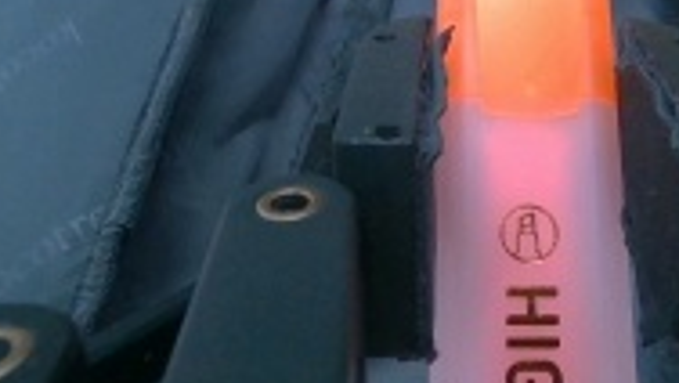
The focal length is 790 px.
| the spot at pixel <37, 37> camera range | 19.5 cm |
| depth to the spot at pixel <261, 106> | 20.1 cm |
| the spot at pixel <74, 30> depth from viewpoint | 19.2 cm |
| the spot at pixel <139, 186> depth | 17.1 cm |
